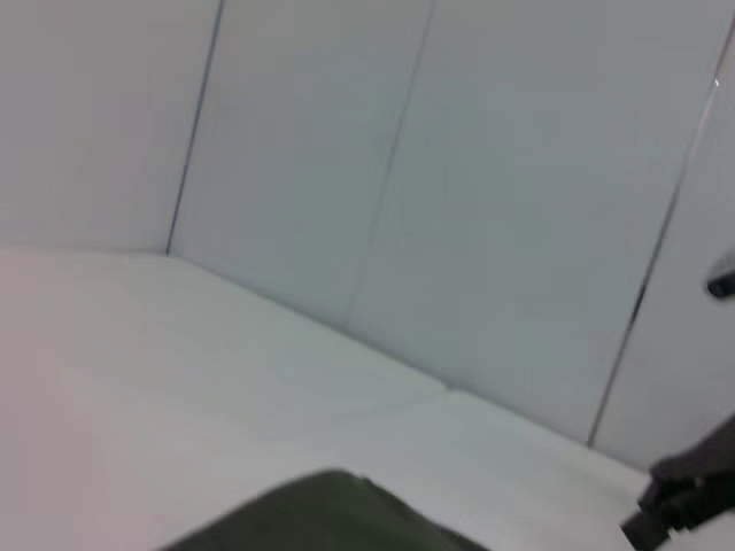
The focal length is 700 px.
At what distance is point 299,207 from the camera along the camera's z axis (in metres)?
1.106

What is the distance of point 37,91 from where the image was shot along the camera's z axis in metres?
0.955

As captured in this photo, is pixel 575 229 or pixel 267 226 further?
pixel 267 226

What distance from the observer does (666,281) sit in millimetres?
819

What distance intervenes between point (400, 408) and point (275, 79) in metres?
0.592

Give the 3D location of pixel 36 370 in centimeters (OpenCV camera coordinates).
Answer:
(-29.0, 8.1, 63.3)

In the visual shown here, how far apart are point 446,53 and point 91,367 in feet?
2.047

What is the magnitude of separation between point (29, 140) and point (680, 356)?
34.73 inches

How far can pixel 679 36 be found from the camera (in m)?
0.811

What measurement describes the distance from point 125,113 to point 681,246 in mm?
805

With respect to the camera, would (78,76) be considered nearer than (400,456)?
No

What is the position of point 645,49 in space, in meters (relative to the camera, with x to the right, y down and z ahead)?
(0.336, -0.271, 0.831)

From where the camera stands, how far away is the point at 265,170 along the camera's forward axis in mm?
1136

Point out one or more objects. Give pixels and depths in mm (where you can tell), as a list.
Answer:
- pale panelled wall (459, 172): 963 mm
- shirt (327, 518)

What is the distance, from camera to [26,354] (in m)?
0.662

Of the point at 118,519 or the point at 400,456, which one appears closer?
the point at 118,519

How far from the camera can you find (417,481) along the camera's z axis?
0.627 metres

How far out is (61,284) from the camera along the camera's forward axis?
2.960 feet
